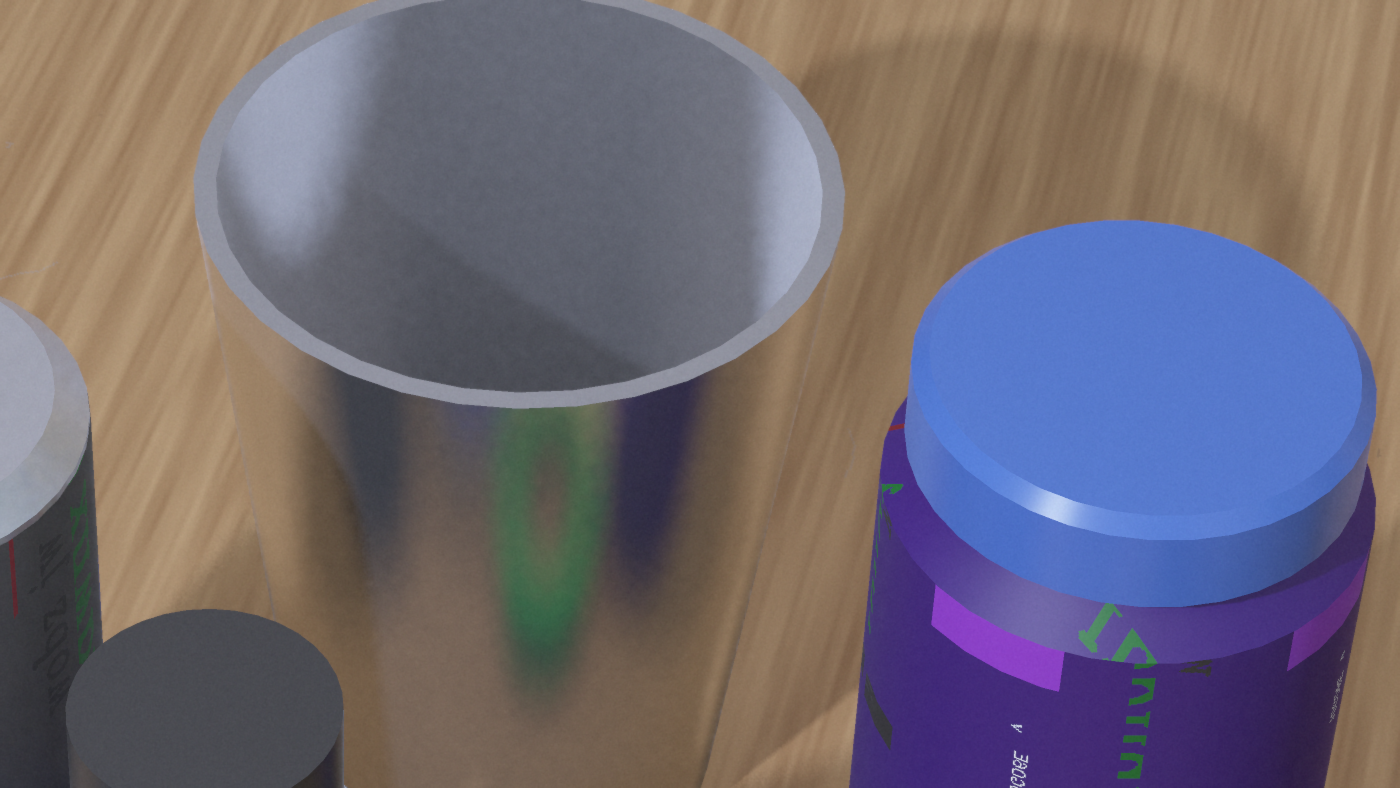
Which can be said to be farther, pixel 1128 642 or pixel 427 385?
pixel 427 385

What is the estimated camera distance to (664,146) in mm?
701

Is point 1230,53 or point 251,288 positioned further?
point 1230,53

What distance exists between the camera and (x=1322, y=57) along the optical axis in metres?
0.864

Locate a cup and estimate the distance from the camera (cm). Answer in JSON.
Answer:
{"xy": [517, 272], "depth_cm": 72.1}

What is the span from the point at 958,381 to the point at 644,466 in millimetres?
73

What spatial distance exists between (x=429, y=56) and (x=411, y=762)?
0.099m

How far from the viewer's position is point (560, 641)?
26.41 inches

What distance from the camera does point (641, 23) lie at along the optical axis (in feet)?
2.270

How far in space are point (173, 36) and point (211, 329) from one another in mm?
75

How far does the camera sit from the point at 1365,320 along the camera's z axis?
2.672 ft

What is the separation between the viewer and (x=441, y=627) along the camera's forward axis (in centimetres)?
66.9

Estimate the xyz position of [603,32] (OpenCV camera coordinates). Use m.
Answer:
(-0.014, -0.051, 0.695)

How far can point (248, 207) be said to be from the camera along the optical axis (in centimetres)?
68.0

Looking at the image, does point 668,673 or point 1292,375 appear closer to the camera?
point 1292,375

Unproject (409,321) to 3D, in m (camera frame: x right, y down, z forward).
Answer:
(-0.042, -0.011, 0.721)

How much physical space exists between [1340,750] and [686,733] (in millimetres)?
105

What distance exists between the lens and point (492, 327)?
72.6 cm
